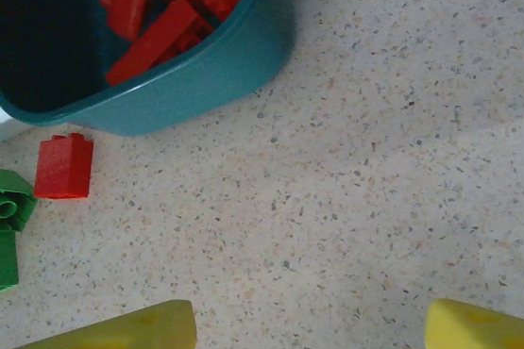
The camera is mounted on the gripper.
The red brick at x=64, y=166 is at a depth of 23.6 centimetres.
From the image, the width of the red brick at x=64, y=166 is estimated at 3.4 centimetres.
